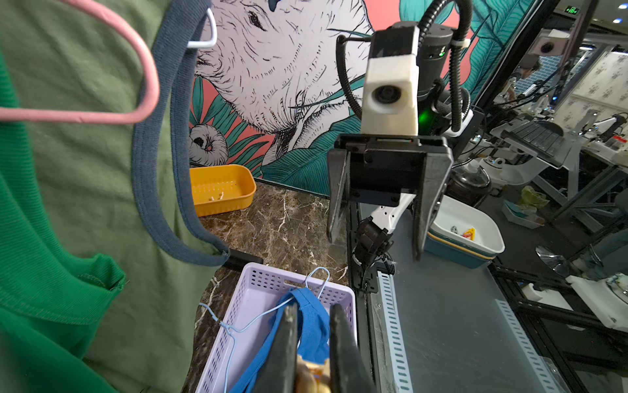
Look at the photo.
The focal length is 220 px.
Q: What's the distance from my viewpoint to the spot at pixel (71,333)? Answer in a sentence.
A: Looking through the camera, the spot at pixel (71,333) is about 162 mm away.
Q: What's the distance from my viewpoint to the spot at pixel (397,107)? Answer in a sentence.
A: Looking through the camera, the spot at pixel (397,107) is about 152 mm away.
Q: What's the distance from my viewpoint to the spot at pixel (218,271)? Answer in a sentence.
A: Looking through the camera, the spot at pixel (218,271) is about 555 mm away.
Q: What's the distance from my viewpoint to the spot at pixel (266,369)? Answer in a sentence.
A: Looking through the camera, the spot at pixel (266,369) is about 60 mm away.
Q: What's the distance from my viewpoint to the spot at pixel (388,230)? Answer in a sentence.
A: Looking through the camera, the spot at pixel (388,230) is about 549 mm away.
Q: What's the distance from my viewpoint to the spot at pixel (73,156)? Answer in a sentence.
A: Looking through the camera, the spot at pixel (73,156) is about 154 mm away.
